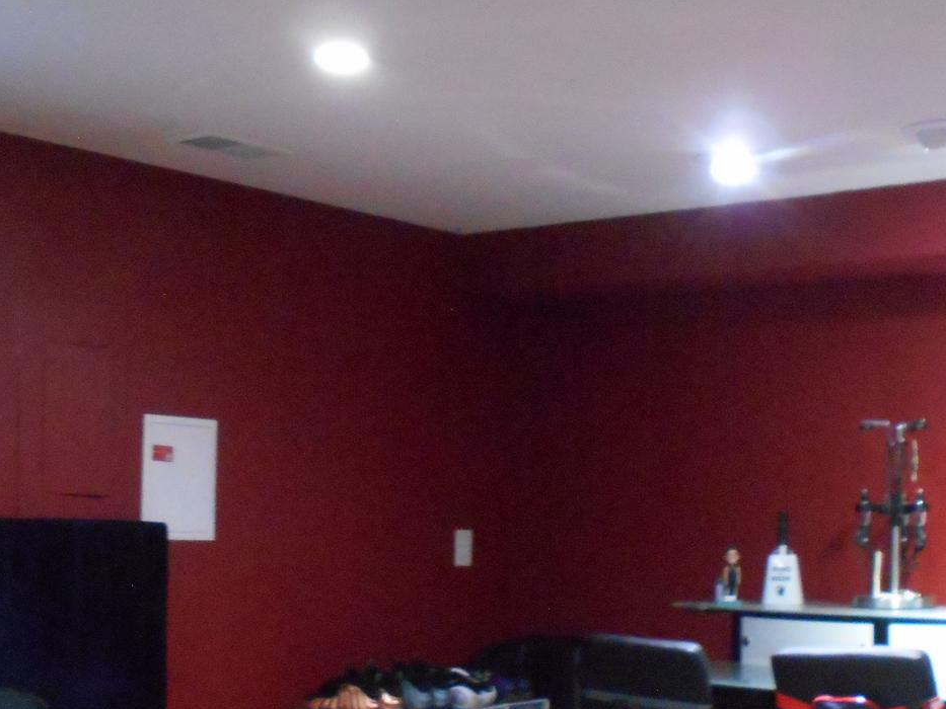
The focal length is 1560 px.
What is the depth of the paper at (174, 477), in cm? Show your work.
Edges: (180, 416), (178, 541)
Actual span ≈ 36.8 cm
Span in pixels = √((180 - 178)² + (541 - 416)²) = 125 px
Depth = focal length × actual span / span in pixels = 1560 × 36.8 / 125 = 459.3 cm
